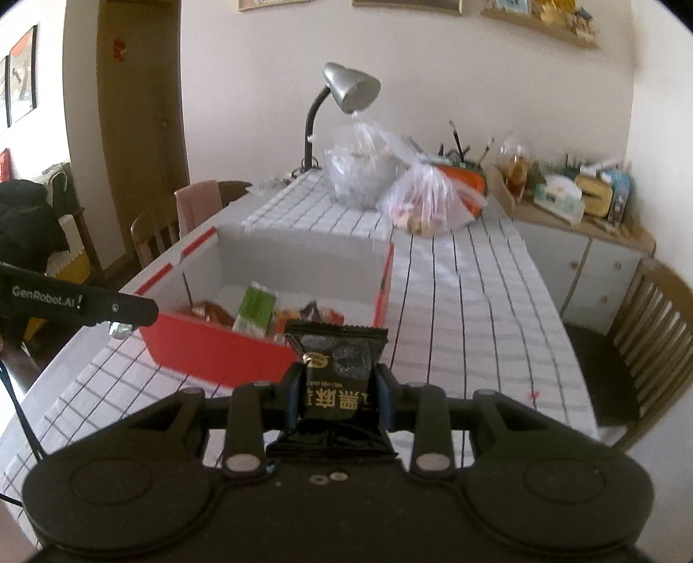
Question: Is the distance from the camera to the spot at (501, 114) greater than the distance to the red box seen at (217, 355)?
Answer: yes

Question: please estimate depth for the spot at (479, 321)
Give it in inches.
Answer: It's 17.5 in away.

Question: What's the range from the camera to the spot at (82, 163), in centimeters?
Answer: 141.3 cm, roughly.

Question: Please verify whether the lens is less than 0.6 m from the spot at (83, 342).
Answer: yes

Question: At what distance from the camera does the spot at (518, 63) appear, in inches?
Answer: It's about 29.7 in away.

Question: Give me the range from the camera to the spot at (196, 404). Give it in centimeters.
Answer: 7.7 cm, roughly.

